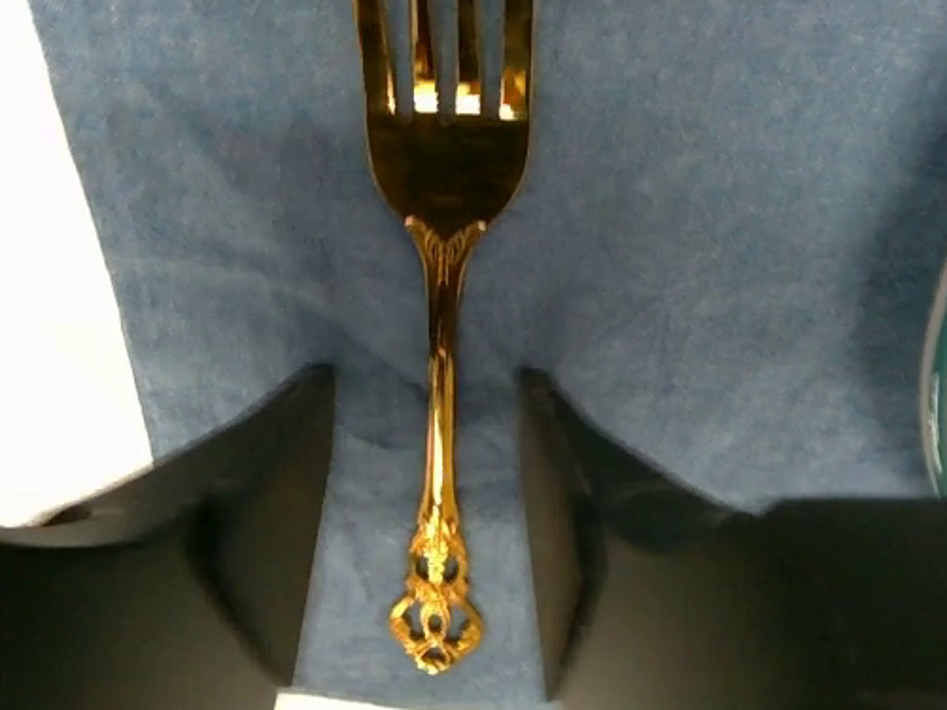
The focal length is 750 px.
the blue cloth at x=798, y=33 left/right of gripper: right
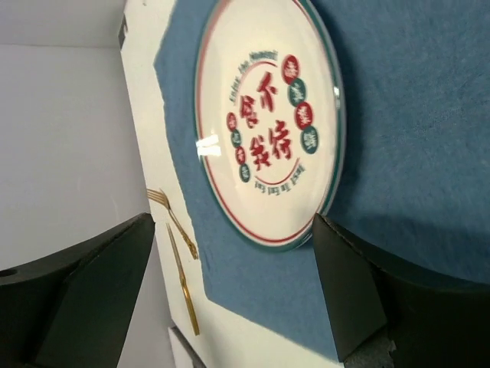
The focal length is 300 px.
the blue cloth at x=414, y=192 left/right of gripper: right
